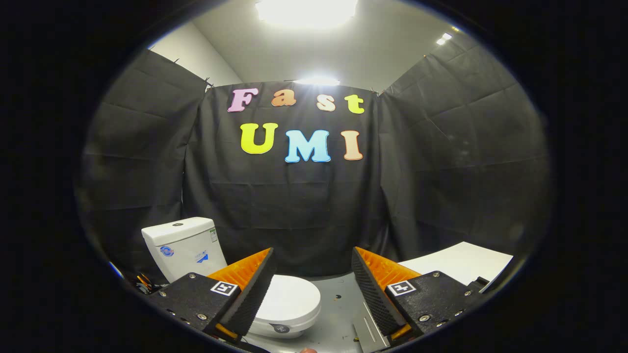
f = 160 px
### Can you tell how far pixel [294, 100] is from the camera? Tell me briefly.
132.5 cm or so.

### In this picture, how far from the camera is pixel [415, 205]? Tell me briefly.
Depth: 87.1 cm.

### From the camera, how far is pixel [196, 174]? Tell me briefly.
103.0 cm from the camera.

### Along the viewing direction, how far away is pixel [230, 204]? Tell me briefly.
Approximately 108.0 cm.

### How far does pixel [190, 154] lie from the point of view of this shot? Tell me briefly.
Roughly 102.2 cm.

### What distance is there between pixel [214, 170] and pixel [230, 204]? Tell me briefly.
Around 33.6 cm, point to point.

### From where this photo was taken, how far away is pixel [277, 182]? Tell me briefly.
Depth: 115.4 cm.

